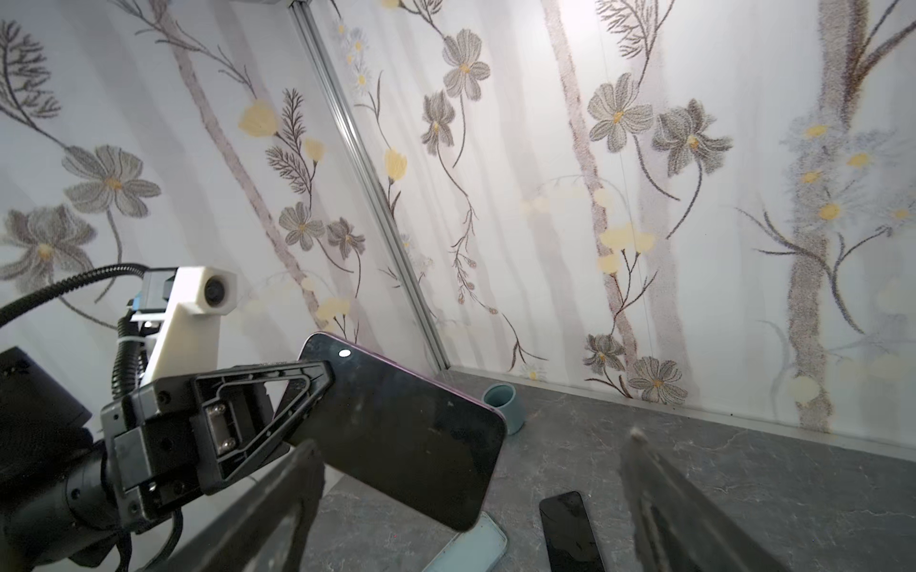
Estimate the physical length of the phone at (408, 435) from the picture. (in cm) Number only.
11.8

Looking at this photo, what's the depth of the small blue-grey cup at (501, 398)? (in cm) Number only.
71.2

What's the straight distance from the phone at (408, 435) over to the small blue-grey cup at (501, 398)? (in cm) Number only.
54.4

